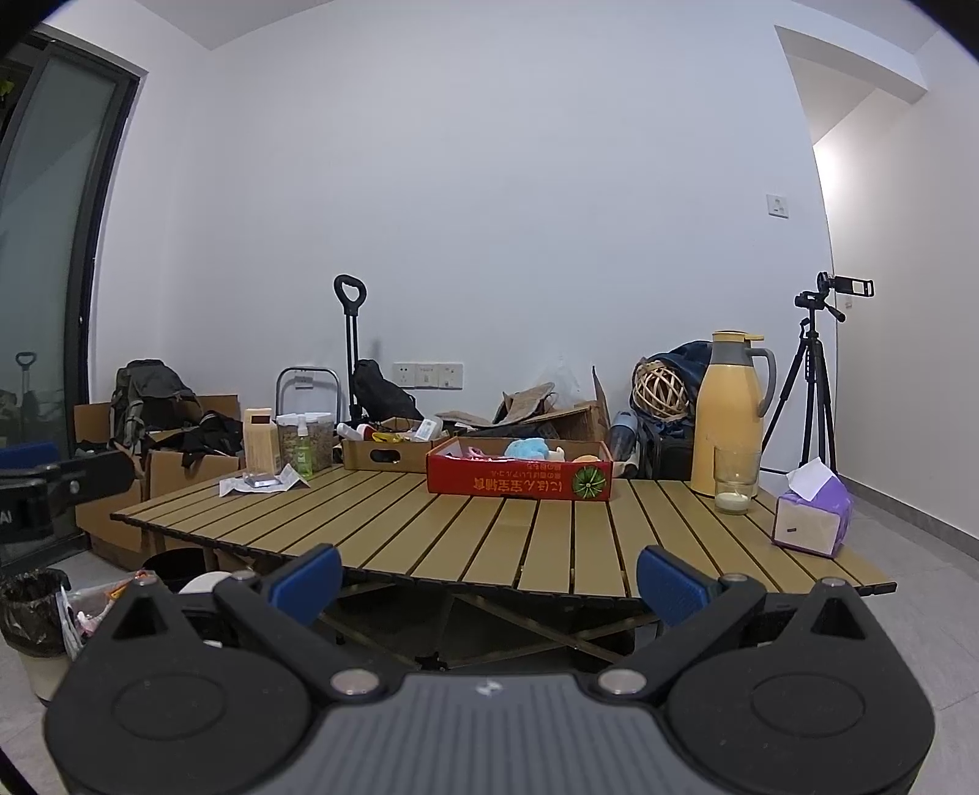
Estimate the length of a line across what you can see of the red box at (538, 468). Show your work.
Actual size ≈ 32.7 cm
Edges: (426, 465), (612, 471)
Size in pixels = √((612 − 426)² + (471 − 465)²) = 186 px
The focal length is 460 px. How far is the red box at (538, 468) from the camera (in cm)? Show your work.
Depth = focal length × actual size ÷ size in pixels = 460 × 32.7 ÷ 186 = 80.9 cm
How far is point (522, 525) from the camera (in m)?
0.66
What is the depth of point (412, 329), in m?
1.57
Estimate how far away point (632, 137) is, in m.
1.33
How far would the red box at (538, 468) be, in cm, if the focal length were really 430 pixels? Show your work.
Depth = focal length × actual size ÷ size in pixels = 430 × 32.7 ÷ 186 = 75.6 cm
